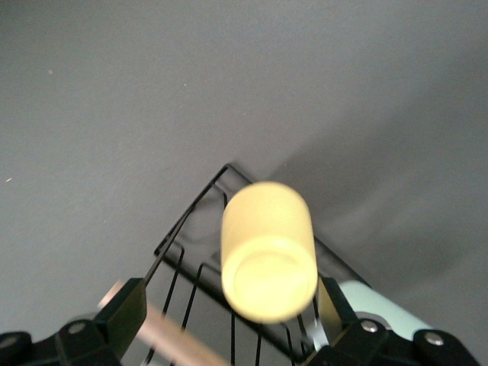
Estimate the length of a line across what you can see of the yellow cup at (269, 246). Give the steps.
Physical size: about 9.9 cm
Endpoints: (269, 181), (269, 323)
Size in the image = 323 - 181 = 142 px
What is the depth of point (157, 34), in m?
0.287
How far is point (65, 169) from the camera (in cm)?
31.8
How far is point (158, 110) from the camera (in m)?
0.303
